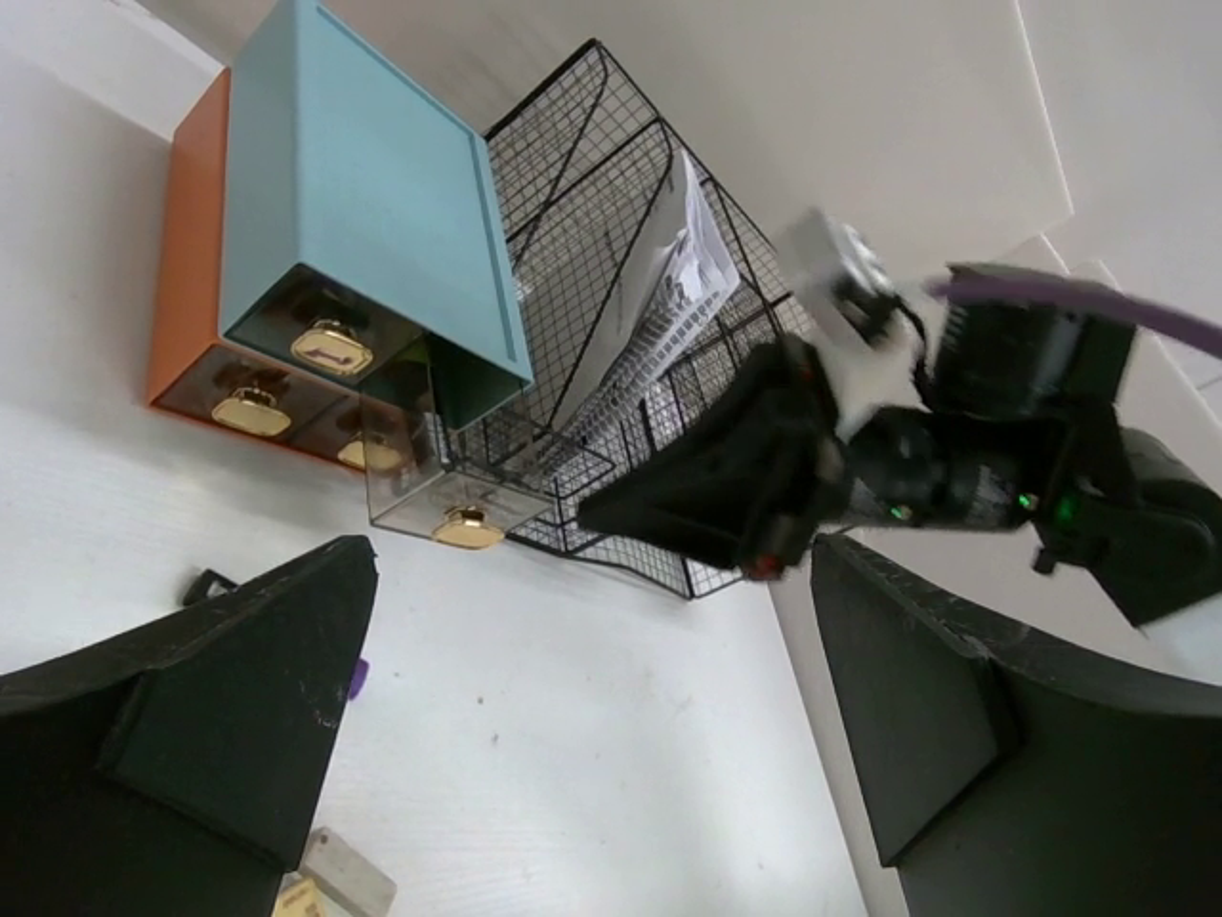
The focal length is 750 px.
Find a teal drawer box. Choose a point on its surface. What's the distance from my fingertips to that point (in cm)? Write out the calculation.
Where the fingertips would meet: at (586, 550), depth ≈ 14.9 cm
Teal drawer box: at (363, 214), depth ≈ 39.6 cm
Ahead = object depth - fingertip depth = 39.6 - 14.9 = 24.7 cm
Right of the fingertips ≈ -12.9 cm
Down from the fingertips ≈ -15.2 cm
Distance = √(ahead² + right² + down²) = √(24.7² + (-12.9)² + (-15.2)²) = 31.7 cm
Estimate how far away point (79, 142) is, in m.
0.447
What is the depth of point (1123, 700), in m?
0.066
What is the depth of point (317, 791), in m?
0.123
